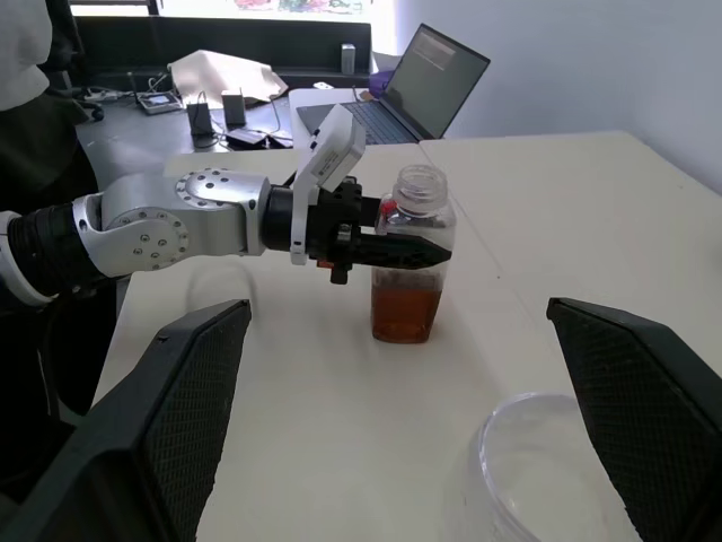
Is it point x=304, y=221 or point x=489, y=337 that's closer to the camera?
That's point x=304, y=221.

What's the camera depth reading for point x=177, y=370? I need it in metres.
Point x=177, y=370 sits about 0.067 meters away.

Point x=225, y=124 or point x=315, y=155: which one is nearer the camera?
Point x=315, y=155 is in front.

